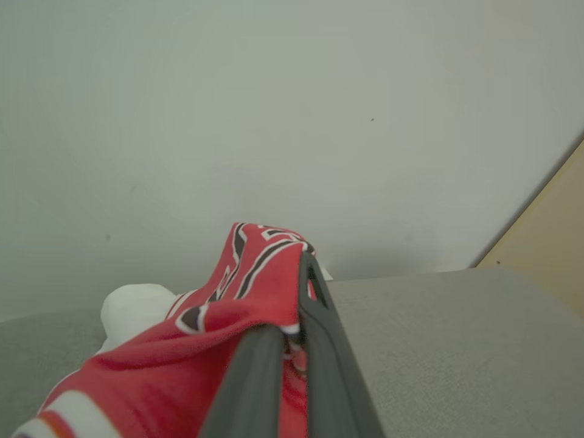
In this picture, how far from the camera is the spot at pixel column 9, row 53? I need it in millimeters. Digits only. 299
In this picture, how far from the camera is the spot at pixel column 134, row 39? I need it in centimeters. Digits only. 33.2
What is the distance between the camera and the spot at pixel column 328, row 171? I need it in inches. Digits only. 20.4
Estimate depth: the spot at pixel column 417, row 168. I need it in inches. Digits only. 23.0
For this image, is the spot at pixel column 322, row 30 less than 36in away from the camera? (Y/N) Y
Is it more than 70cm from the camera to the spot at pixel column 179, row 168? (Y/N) N
